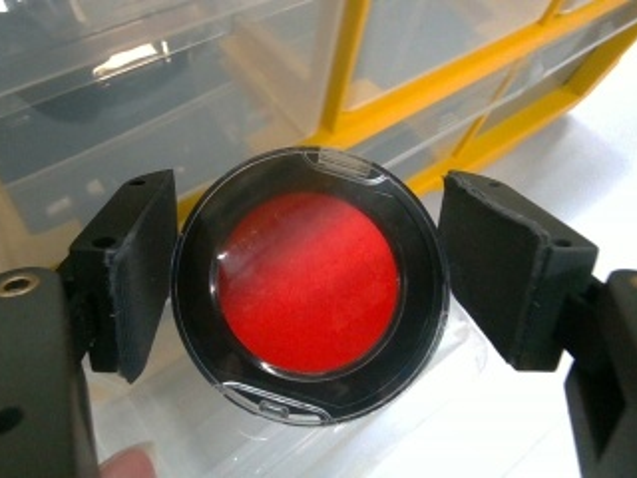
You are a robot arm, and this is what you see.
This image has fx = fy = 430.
> In this photo, does the point at 606,30 lie less than 40 centimeters from the point the shot was taken from? True or false?
True.
> In this photo, does the point at 514,429 lie less than 20 centimeters from the point the shot was taken from? True or false?
False.
> In this photo, does the point at 70,140 lie less than 5.6 centimeters from the point the shot was taken from? True or false?
False.
> In this photo, does the point at 343,76 lie less than 30 centimeters from the point the shot was taken from? True or false?
True.
> In this photo, does the point at 476,257 lie less than 20 centimeters from the point the shot was taken from? True or false?
True.
> In this photo, does the point at 160,403 lie less than 42 centimeters from the point the shot was taken from? True or false?
True.
